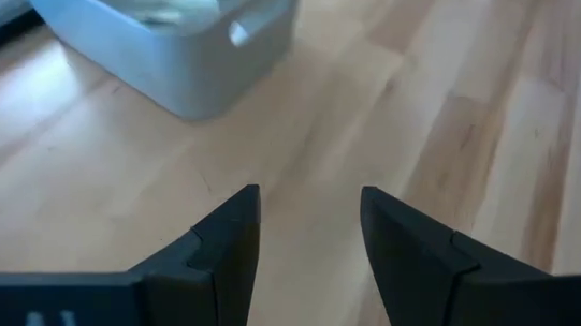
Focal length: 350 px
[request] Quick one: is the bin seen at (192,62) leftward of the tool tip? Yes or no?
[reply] Yes
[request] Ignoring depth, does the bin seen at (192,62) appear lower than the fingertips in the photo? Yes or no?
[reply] No.
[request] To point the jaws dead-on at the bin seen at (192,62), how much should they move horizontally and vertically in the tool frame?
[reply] The gripper should go 6.2 centimeters to the left and 3.2 centimeters up.
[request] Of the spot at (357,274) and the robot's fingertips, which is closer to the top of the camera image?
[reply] The robot's fingertips are closer to the top edge than the spot at (357,274).
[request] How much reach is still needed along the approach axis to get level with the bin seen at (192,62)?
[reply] Roughly 10.0 centimeters ahead of the tips.
